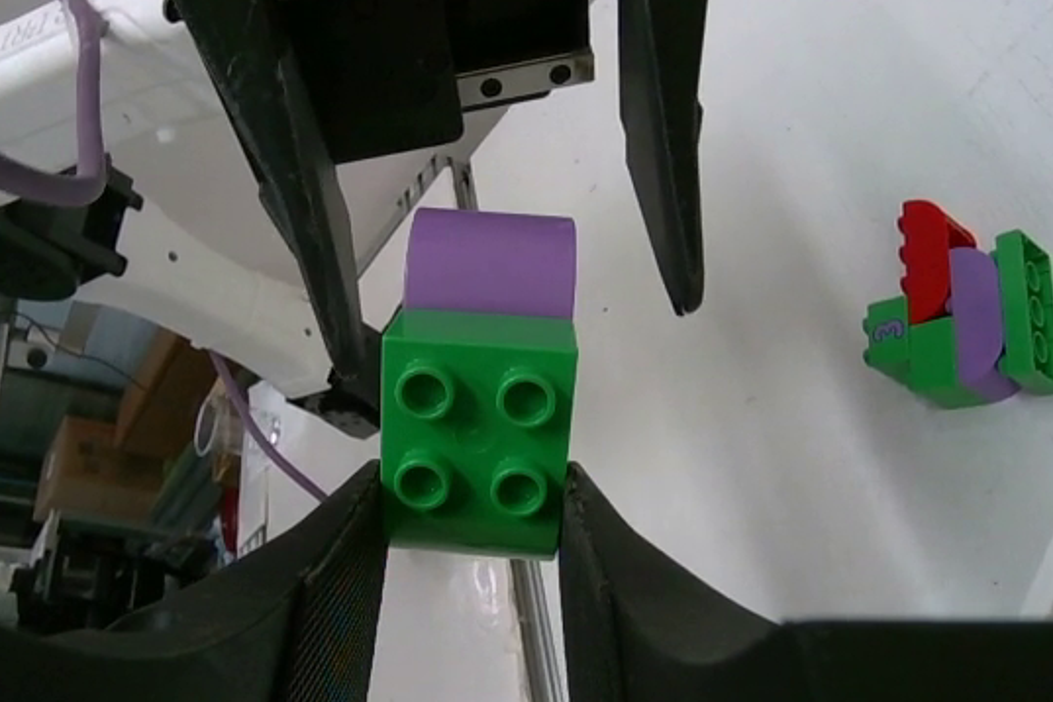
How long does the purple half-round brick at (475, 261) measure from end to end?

About 3 centimeters.

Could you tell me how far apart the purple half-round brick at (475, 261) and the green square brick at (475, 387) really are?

About 3 centimeters.

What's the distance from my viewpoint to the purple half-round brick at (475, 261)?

About 14 centimeters.

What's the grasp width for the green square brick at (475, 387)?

About 3 centimeters.

